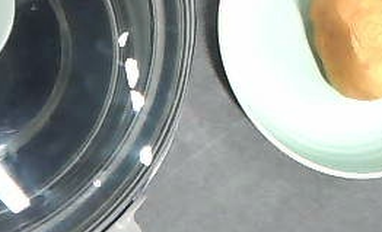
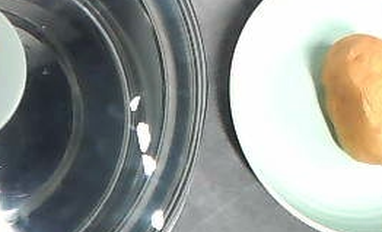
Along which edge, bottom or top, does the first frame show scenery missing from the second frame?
Bottom

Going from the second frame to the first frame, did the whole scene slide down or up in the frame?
Up

